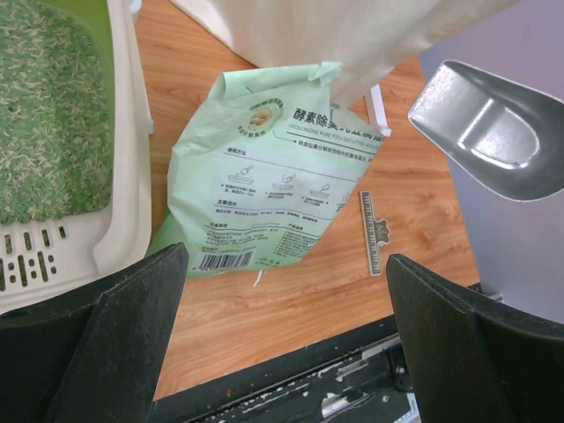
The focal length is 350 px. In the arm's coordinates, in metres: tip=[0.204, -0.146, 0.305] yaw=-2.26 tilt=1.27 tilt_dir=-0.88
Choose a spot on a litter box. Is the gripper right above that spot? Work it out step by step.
Litter box: pixel (49, 257)
Where the gripper would land: (146, 302)
Gap right in the picture ≈ -0.096 m
Gap up in the picture ≈ 0.022 m
Picture right, in the arm's axes = (cos(yaw), sin(yaw)) = (cos(-2.26), sin(-2.26)) = (-0.636, -0.772)
Picture up, in the arm's axes = (-sin(yaw), cos(yaw)) = (0.772, -0.636)
Move = gap right · picture right + gap up · picture up = -0.096 · (-0.636, -0.772) + 0.022 · (0.772, -0.636) = (0.078, 0.060) m
Goal = tip + move = (0.204, -0.146) + (0.078, 0.060) = (0.282, -0.086) m
Length of the move = √(0.078² + 0.060²) = 0.098 m
Lined up (within 0.02 m)? 0.098 ≥ 0.02, so no
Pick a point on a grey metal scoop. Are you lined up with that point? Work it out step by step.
Grey metal scoop: pixel (498, 127)
Where the gripper would land: (146, 302)
Gap right in the picture ≈ 0.193 m
Gap up in the picture ≈ 0.133 m
Picture right, in the arm's axes = (cos(yaw), sin(yaw)) = (cos(-2.26), sin(-2.26)) = (-0.636, -0.772)
Picture up, in the arm's axes = (-sin(yaw), cos(yaw)) = (0.772, -0.636)
Move = gap right · picture right + gap up · picture up = 0.193 · (-0.636, -0.772) + 0.133 · (0.772, -0.636) = (-0.020, -0.234) m
Goal = tip + move = (0.204, -0.146) + (-0.020, -0.234) = (0.184, -0.380) m
Length of the move = √((-0.020)² + (-0.234)²) = 0.235 m
Lined up (within 0.02 m)? 0.235 ≥ 0.02, so no
